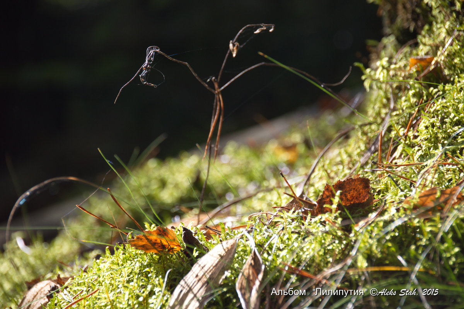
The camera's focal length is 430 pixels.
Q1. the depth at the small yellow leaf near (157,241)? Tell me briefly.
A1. 22.5 centimeters from the camera.

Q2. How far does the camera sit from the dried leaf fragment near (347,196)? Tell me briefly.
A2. The dried leaf fragment near (347,196) sits about 22.5 centimeters away.

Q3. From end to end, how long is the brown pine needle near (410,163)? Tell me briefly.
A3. Looks like 4.8 centimeters.

